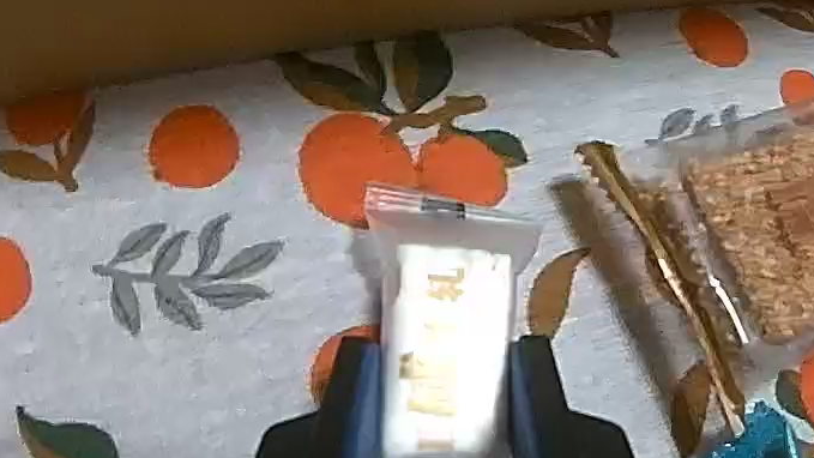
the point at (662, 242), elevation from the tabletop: 1.7 centimetres
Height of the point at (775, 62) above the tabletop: 0.0 centimetres
